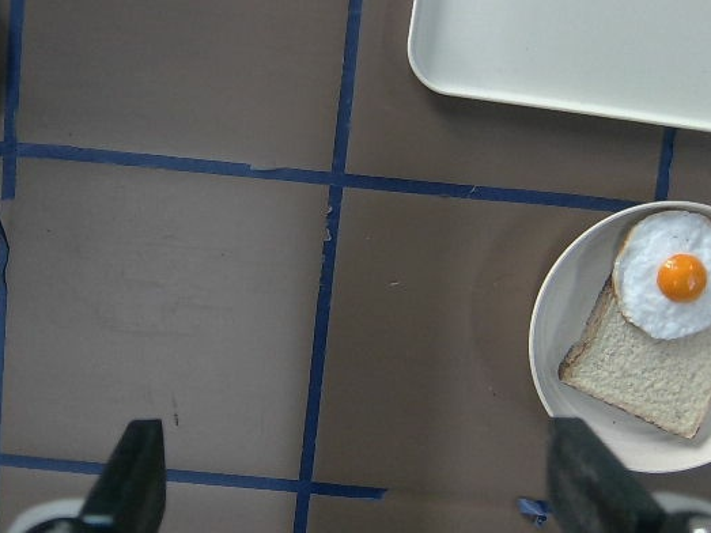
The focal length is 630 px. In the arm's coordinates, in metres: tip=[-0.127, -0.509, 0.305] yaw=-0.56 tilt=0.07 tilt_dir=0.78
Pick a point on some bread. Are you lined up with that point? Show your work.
Bread: pixel (665, 382)
Spot straight below the gripper: (315, 267)
Offset right in the picture ≈ 0.254 m
Offset up in the picture ≈ -0.087 m
Picture right, in the arm's axes = (cos(yaw), sin(yaw)) = (cos(-0.56), sin(-0.56)) = (0.847, -0.531)
Picture up, in the arm's axes = (-sin(yaw), cos(yaw)) = (0.531, 0.847)
Move = offset right * picture right + offset up * picture up = 0.254 * (0.847, -0.531) + (-0.087) * (0.531, 0.847) = (0.169, -0.209) m
Target = tip + move = (-0.127, -0.509) + (0.169, -0.209) = (0.042, -0.718) m
Distance to move = sqrt(0.169^2 + (-0.209)^2) = 0.269 m
Lined up (within 0.02 m)? 0.269 >= 0.02, so no
